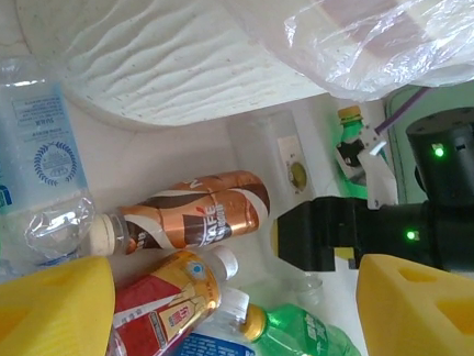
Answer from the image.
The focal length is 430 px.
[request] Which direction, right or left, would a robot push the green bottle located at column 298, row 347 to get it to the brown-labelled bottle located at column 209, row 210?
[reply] left
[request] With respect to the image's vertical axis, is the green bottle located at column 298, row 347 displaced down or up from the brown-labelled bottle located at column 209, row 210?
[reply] down
